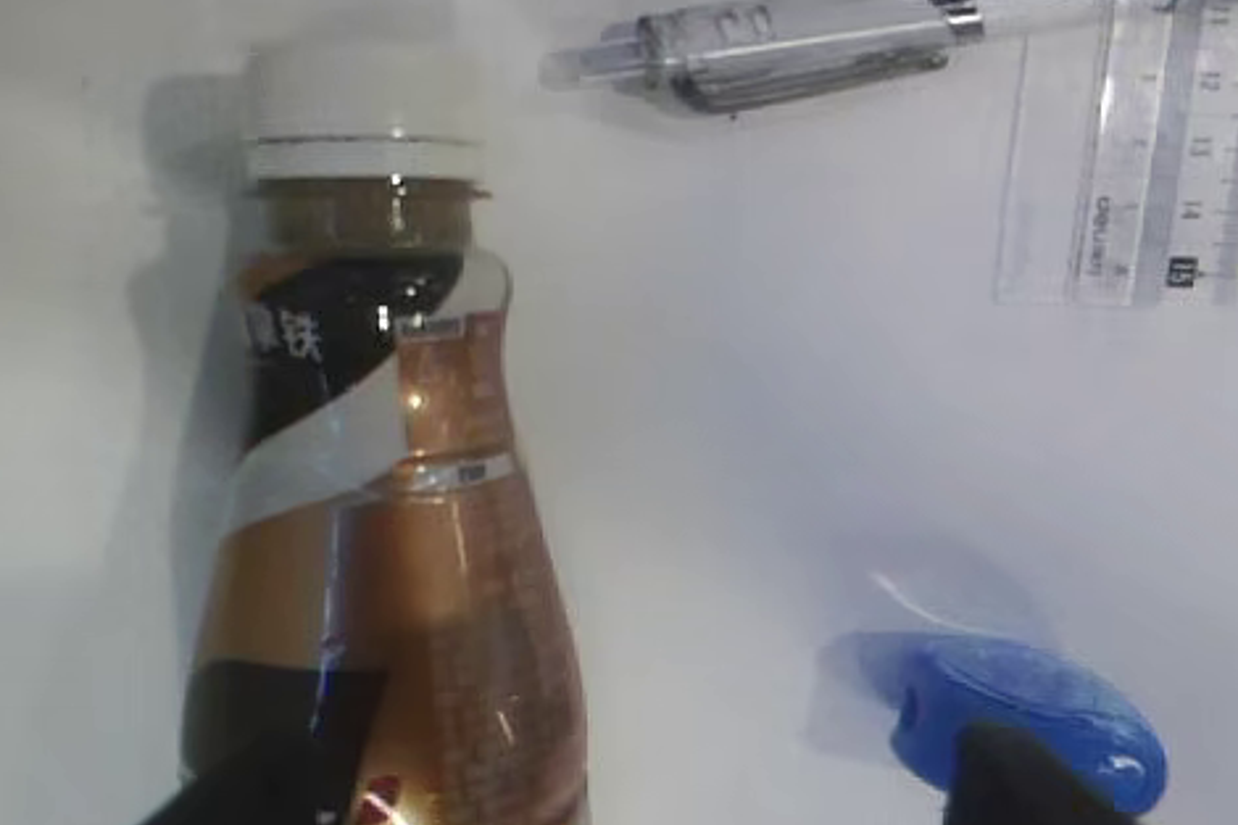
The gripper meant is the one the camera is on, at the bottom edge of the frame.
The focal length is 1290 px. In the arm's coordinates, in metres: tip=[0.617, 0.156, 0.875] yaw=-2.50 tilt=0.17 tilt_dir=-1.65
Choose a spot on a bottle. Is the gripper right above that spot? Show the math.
Bottle: pixel (412, 597)
Going straight down, the gripper lands at: (561, 519)
Error right in the picture ≈ -0.023 m
Error up in the picture ≈ 0.005 m (measured parallel to the ground, though from here the point appears below the landing spot)
Picture right, in the arm's axes = (cos(yaw), sin(yaw)) = (cos(-2.50), sin(-2.50)) = (-0.801, -0.598)
Picture up, in the arm's axes = (-sin(yaw), cos(yaw)) = (0.598, -0.801)
Move = error right × picture right + error up × picture up = -0.023 × (-0.801, -0.598) + 0.005 × (0.598, -0.801) = (0.021, 0.010) m
Target = tip + move = (0.617, 0.156) + (0.021, 0.010) = (0.638, 0.166) m
Distance to move = √(0.021² + 0.010²) = 0.023 m
Lined up (within 0.02 m)? 0.023 ≥ 0.02, so no
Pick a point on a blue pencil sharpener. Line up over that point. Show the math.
Blue pencil sharpener: pixel (1031, 702)
Going straight down, the gripper lands at: (561, 519)
Error right in the picture ≈ 0.072 m
Error up in the picture ≈ -0.024 m
Picture right, in the arm's axes = (cos(yaw), sin(yaw)) = (cos(-2.50), sin(-2.50)) = (-0.801, -0.598)
Picture up, in the arm's axes = (-sin(yaw), cos(yaw)) = (0.598, -0.801)
Move = error right × picture right + error up × picture up = 0.072 × (-0.801, -0.598) + (-0.024) × (0.598, -0.801) = (-0.072, -0.024) m
Target = tip + move = (0.617, 0.156) + (-0.072, -0.024) = (0.545, 0.132) m
Distance to move = √((-0.072)² + (-0.024)²) = 0.076 m
Lined up before the move (within 0.02 m)? 0.076 ≥ 0.02, so no
